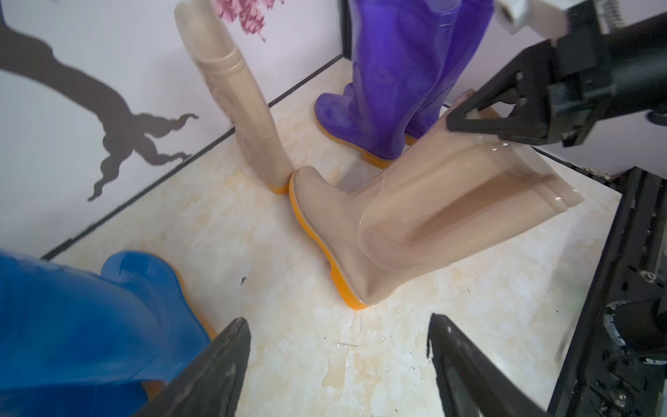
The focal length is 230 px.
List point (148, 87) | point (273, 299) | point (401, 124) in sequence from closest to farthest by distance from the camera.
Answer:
point (273, 299) < point (401, 124) < point (148, 87)

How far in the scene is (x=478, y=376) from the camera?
2.54 inches

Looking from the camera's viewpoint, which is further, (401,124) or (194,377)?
(401,124)

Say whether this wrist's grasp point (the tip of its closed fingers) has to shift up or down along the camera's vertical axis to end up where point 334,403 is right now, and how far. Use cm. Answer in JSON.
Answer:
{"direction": "down", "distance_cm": 19.6}

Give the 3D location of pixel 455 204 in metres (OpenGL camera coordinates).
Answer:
(0.132, -0.005, -0.259)

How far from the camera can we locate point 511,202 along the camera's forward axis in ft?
0.648

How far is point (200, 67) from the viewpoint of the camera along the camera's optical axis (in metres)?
0.242

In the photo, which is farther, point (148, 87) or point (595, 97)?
point (148, 87)

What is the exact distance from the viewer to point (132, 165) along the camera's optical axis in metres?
0.480

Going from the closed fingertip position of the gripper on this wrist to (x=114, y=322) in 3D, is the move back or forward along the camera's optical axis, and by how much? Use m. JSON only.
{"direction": "forward", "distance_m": 0.089}

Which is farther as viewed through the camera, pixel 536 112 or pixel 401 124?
pixel 401 124

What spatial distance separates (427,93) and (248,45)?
0.431 m

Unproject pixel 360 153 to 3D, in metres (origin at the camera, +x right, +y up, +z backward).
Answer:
(0.054, 0.095, -0.510)

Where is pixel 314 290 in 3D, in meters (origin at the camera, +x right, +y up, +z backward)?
(-0.034, -0.136, -0.373)

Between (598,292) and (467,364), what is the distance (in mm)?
461

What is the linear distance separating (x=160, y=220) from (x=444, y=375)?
522 mm

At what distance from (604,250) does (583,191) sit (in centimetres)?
11.0

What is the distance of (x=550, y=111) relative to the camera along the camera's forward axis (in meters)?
0.170

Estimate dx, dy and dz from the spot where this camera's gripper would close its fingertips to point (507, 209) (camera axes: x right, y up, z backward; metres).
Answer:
(0.146, 0.043, -0.103)

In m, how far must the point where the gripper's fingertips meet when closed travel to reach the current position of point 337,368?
0.280

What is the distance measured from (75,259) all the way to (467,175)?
2.090 feet

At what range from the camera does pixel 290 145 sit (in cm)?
53.1

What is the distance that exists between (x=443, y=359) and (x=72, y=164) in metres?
0.612

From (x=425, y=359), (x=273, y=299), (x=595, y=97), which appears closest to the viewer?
(x=595, y=97)

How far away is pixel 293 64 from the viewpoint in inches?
25.89

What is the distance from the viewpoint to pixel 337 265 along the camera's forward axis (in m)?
0.324

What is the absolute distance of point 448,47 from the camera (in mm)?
306
